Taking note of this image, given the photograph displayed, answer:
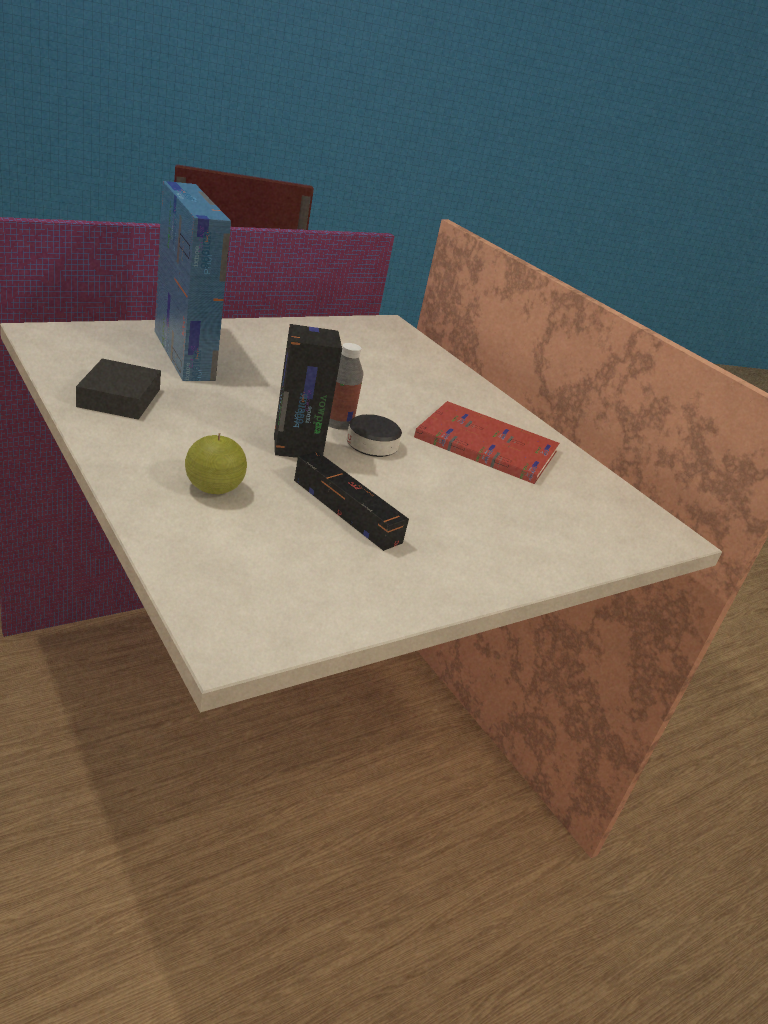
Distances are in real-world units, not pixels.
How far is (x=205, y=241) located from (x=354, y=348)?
0.920ft

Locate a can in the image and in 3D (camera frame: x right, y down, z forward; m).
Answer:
(374, 435), at (-0.015, -0.119, 1.301)

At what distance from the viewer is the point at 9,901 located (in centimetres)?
142.6

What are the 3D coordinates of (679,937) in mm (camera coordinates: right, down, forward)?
(572, 823, 1620)

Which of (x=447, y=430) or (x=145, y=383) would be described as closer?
(x=145, y=383)

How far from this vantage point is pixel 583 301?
1536mm

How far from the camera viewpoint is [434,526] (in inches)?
46.45

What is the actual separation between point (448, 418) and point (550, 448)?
18.2 cm

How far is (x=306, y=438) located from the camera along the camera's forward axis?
125.0 cm

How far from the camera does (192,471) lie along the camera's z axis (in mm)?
1100

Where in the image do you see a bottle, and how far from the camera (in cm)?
(347, 387), 133.3 cm

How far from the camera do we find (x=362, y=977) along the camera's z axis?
1.435m

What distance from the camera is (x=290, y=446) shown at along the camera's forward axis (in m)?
1.254

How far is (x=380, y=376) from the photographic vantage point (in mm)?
1589

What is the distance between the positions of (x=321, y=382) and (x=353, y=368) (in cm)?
13.4

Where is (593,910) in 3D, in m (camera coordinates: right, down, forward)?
(0.409, 0.777, 1.633)

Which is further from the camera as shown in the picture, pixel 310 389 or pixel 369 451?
pixel 369 451

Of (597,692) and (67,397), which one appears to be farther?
(597,692)

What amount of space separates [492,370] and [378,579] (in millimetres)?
852
